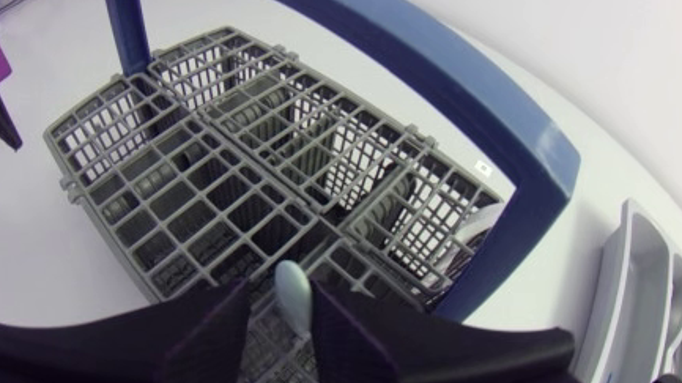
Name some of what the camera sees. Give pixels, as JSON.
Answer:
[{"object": "pale utensil handle", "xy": [290, 282]}, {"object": "grey cutlery basket", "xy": [219, 178]}]

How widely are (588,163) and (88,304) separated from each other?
56.1 centimetres

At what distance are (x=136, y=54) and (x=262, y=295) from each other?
0.515ft

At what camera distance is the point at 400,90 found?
1.307ft

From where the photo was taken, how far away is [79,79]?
34.7 cm

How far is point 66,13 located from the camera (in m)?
0.450

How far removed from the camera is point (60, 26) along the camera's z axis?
0.423 meters

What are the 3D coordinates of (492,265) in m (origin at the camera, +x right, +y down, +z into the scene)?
(0.039, 0.019, 0.085)

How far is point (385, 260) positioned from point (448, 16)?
0.531 metres

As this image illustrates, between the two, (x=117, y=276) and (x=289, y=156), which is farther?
(x=117, y=276)

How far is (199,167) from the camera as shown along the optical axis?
0.152m

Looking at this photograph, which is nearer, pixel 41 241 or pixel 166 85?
pixel 166 85

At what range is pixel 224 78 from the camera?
190mm

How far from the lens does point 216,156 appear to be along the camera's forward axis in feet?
0.513

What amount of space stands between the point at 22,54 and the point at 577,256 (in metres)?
0.803

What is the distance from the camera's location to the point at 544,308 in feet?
0.882

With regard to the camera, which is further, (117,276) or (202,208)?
(117,276)

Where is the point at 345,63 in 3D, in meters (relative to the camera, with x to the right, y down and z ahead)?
(0.009, -0.153, 0.412)
